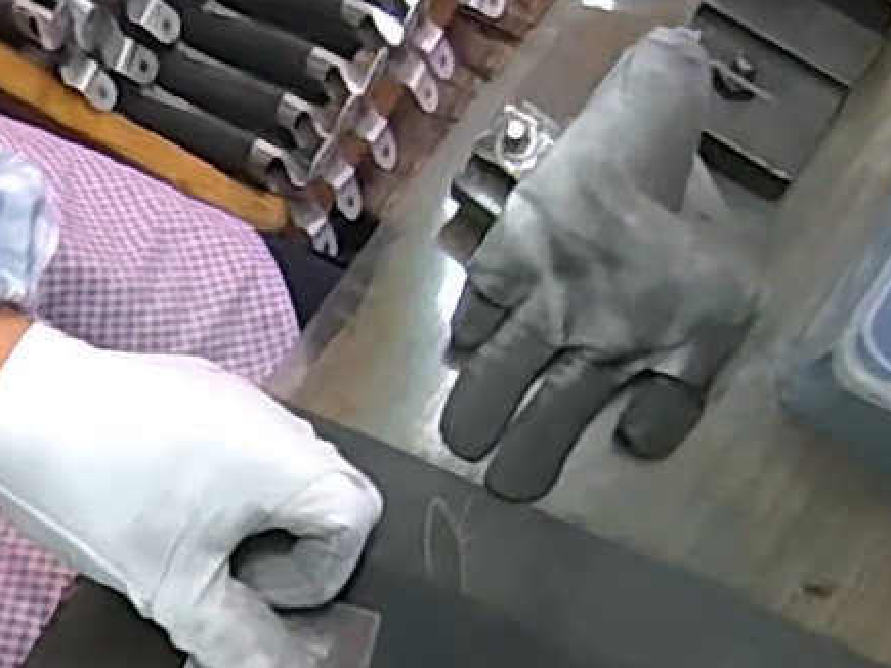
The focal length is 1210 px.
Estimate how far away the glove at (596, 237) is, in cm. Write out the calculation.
Edges: (697, 37), (446, 451)
True span: about 15.9 cm
Span in pixels = sqrt((697 - 446)^2 + (451 - 37)^2) = 484 px
Distance = focal length * true span / span in pixels = 1210 * 15.9 / 484 = 39.8 cm
